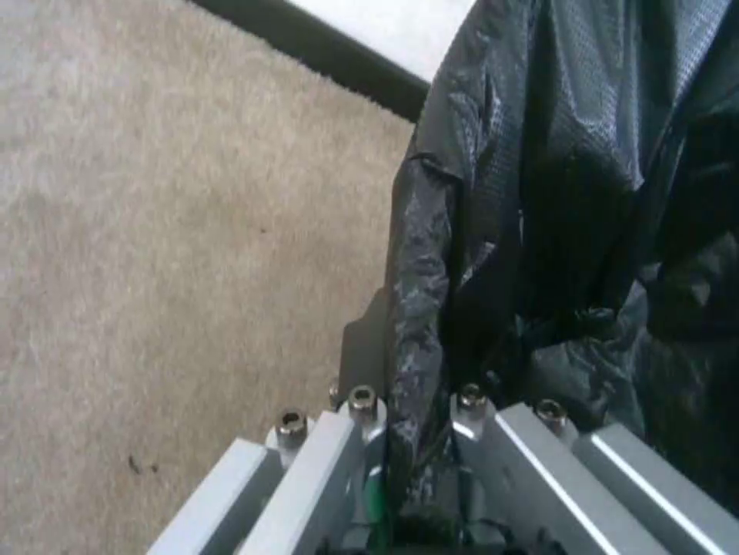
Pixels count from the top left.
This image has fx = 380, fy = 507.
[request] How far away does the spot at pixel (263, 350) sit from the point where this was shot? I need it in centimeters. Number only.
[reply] 37.9
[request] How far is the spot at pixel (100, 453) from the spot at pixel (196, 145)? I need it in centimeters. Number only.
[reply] 25.0
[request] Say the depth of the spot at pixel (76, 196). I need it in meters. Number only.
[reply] 0.362
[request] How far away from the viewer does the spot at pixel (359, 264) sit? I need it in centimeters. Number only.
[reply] 44.9
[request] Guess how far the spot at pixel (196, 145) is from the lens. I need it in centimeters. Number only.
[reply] 42.2
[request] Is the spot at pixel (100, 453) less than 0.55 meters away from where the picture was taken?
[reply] Yes
